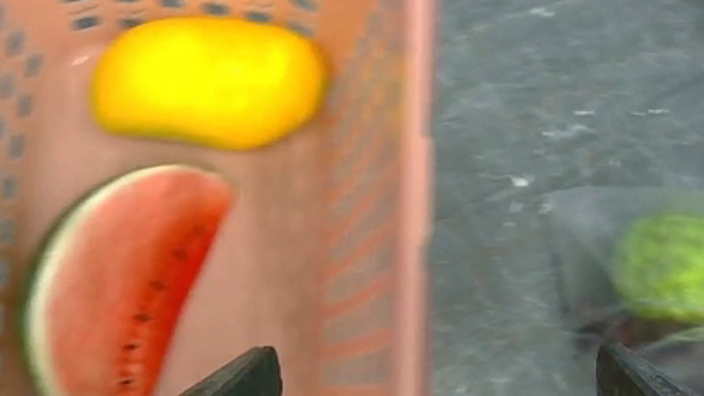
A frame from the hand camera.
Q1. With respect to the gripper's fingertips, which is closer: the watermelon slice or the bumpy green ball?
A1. watermelon slice

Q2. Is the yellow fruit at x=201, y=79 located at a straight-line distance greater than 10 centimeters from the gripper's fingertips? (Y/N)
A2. Y.

